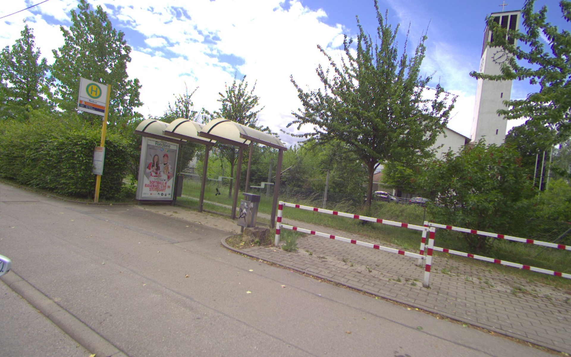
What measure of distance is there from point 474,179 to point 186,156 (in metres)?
9.67

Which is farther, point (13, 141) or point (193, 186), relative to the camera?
point (193, 186)

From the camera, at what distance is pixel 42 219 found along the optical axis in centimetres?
631

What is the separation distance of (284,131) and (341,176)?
25447mm

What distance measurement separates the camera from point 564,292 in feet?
18.2

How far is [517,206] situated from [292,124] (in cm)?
877

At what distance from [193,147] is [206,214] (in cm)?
357

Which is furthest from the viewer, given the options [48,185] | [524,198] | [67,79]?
[67,79]

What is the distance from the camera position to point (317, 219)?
1193 centimetres

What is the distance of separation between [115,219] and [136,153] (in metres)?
3.59

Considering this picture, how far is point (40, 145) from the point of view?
1006cm

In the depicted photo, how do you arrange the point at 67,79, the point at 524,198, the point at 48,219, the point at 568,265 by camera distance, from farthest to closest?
1. the point at 67,79
2. the point at 568,265
3. the point at 524,198
4. the point at 48,219

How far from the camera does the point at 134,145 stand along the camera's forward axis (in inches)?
429

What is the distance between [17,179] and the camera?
40.1ft

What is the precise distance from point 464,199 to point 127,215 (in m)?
8.94

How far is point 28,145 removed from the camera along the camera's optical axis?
10845 millimetres

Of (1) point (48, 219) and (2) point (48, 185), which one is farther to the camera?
(2) point (48, 185)

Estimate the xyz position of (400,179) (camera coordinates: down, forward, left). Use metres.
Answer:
(-1.10, 48.51, -18.82)

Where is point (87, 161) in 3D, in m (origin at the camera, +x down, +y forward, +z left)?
(-0.75, 9.10, 6.18)

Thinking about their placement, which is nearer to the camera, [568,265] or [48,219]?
[48,219]

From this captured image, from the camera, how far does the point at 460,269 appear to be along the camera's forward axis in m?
6.25

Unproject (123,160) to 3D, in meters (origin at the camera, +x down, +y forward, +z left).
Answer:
(-0.83, 9.80, 5.46)

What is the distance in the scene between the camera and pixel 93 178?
30.1 ft
